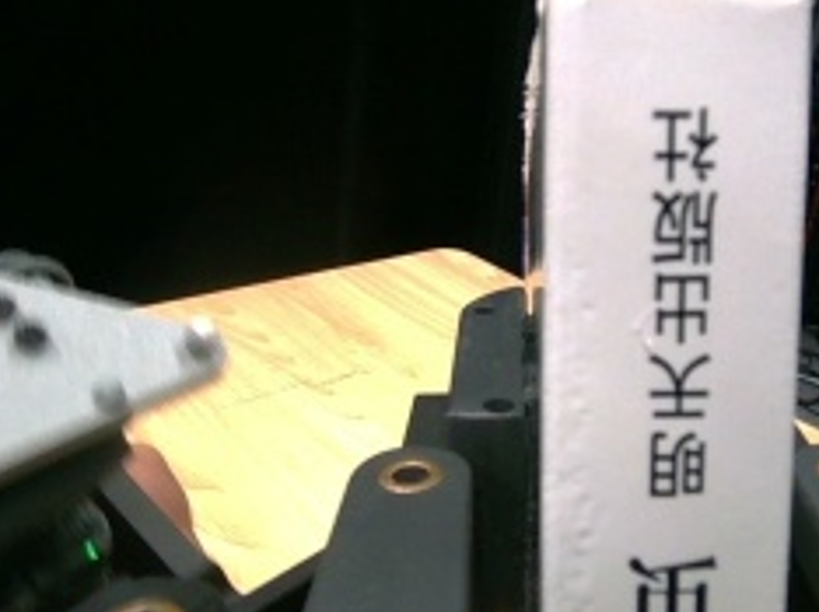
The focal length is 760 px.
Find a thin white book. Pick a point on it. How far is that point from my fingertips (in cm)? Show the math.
Where the fingertips would meet: pixel (584, 341), depth ≈ 11.2 cm
Thin white book: pixel (666, 120), depth ≈ 5.4 cm
Ahead = object depth - fingertip depth = 5.4 - 11.2 = -5.8 cm
Right of the fingertips ≈ 0.1 cm
Down from the fingertips ≈ -1.9 cm
Total distance = sqrt(ahead^2 + right^2 + down^2) = sqrt((-5.8)^2 + 0.1^2 + (-1.9)^2) = 6.1 cm
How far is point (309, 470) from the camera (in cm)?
40.2
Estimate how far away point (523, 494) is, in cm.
7.8
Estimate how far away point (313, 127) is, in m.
1.330
